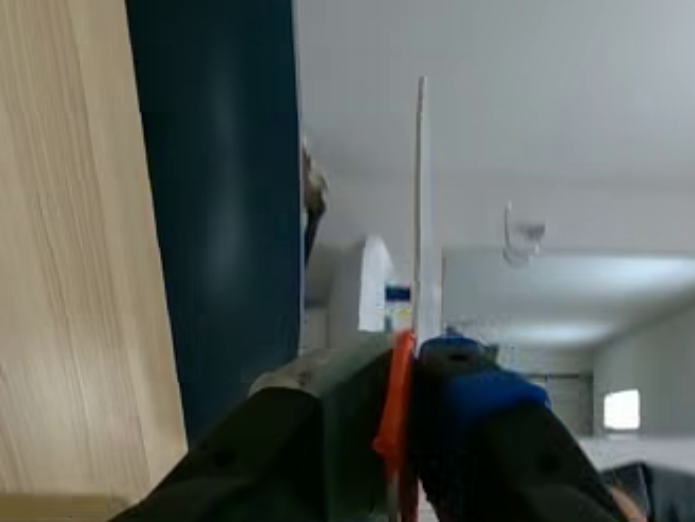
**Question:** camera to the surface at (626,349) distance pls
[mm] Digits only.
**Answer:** 2841

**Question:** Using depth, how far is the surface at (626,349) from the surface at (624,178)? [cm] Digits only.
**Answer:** 67.0

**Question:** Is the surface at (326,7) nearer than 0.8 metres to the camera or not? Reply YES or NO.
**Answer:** NO.

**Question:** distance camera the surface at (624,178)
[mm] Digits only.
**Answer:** 2522

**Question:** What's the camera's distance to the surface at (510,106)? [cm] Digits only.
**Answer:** 215.9

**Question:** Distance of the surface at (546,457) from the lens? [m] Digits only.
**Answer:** 0.088

